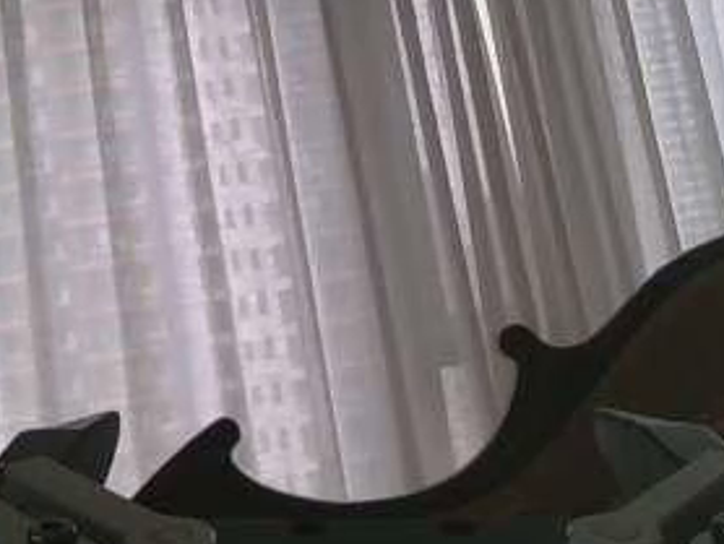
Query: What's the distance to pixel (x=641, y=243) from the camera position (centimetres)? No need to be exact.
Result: 256 centimetres.
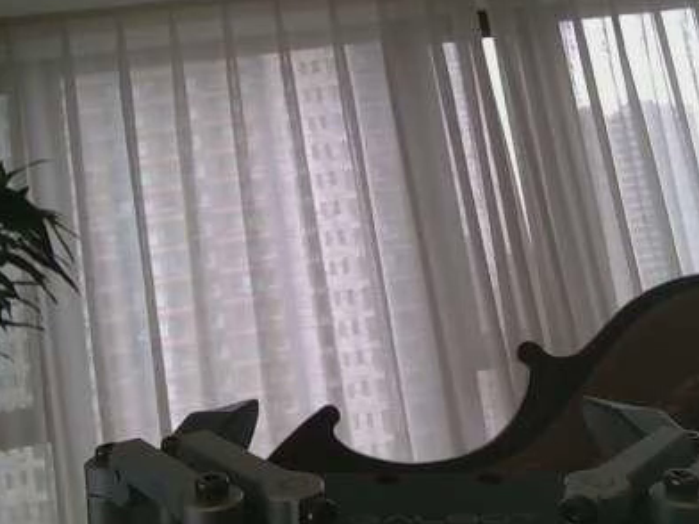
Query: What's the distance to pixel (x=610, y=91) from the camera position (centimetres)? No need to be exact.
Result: 258 centimetres.
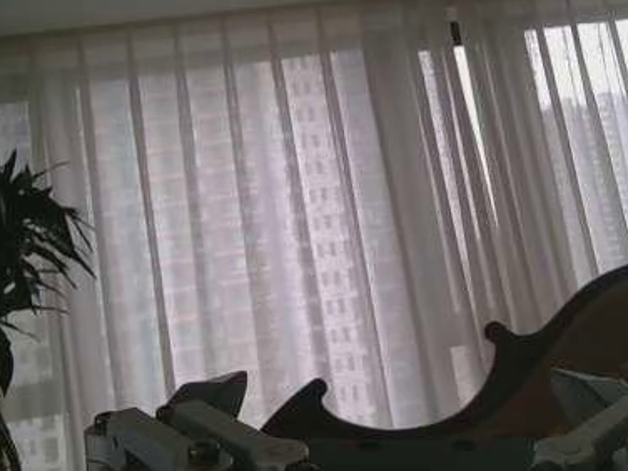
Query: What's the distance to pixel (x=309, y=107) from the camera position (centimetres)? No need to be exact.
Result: 261 centimetres.
